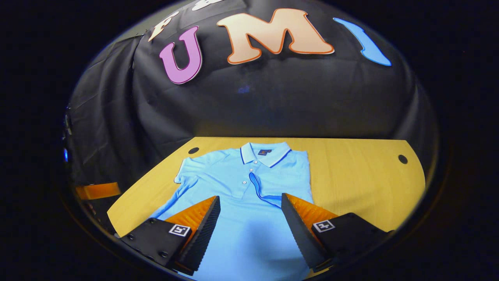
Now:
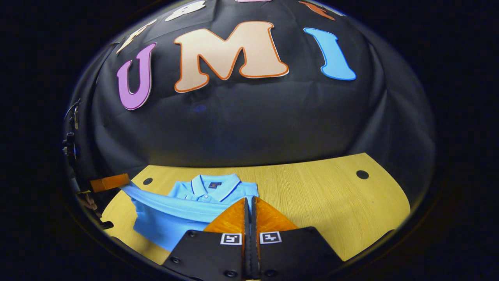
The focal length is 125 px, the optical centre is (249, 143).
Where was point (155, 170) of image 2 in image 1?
[202, 141]
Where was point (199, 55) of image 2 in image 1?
[247, 34]
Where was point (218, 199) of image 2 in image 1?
[268, 165]
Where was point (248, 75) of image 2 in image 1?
[298, 51]
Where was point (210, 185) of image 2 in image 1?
[260, 152]
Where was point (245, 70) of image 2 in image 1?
[295, 47]
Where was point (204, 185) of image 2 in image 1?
[254, 151]
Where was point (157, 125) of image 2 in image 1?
[209, 96]
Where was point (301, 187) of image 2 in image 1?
[349, 161]
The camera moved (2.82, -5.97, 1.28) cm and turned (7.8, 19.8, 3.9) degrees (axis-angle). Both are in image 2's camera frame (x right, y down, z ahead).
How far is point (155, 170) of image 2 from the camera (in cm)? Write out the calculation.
Match in image 1: (202, 141)
Lens distortion: too large to triangulate
Depth ≈ 43.5 cm
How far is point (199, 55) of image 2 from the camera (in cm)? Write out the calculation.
Match in image 1: (247, 34)
Lens distortion: too large to triangulate
Depth ≈ 26.6 cm
